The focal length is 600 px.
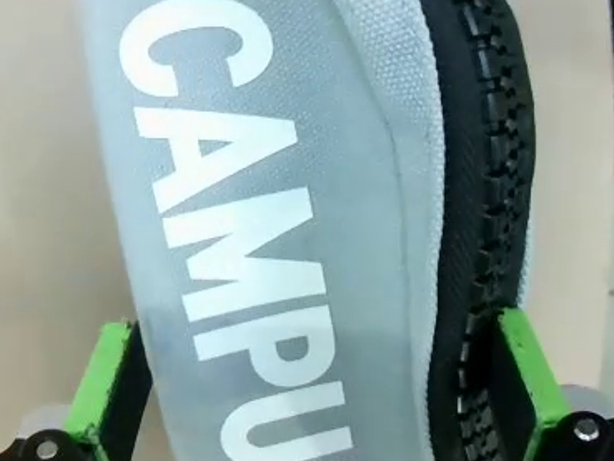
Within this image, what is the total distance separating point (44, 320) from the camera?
0.201 meters

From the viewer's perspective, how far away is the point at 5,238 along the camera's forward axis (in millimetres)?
192

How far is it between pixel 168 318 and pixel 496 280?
0.225ft

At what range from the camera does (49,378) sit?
8.13 inches

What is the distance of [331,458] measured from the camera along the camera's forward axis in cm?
13.5

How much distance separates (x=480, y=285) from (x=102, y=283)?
13.3 cm

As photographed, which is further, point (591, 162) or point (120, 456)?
point (591, 162)

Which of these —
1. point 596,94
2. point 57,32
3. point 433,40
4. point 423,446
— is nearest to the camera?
point 433,40

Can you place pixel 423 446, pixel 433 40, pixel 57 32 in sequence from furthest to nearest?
pixel 57 32 → pixel 423 446 → pixel 433 40

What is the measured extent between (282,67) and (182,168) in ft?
0.089

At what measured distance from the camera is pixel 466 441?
0.435 feet

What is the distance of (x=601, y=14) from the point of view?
203mm

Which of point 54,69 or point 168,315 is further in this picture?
point 54,69

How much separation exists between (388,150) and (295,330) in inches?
1.61

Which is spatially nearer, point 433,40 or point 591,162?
point 433,40

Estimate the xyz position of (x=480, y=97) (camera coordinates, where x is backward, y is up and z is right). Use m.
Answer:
(-0.108, 0.024, 0.032)

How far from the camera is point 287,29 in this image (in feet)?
0.344

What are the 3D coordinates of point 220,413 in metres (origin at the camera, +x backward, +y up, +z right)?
(-0.129, -0.041, -0.019)

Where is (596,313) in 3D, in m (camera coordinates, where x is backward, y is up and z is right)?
(-0.231, -0.036, 0.120)

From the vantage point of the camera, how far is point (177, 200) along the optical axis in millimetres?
115

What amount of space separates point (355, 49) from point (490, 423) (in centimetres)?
9.0

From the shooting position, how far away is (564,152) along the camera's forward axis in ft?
0.696
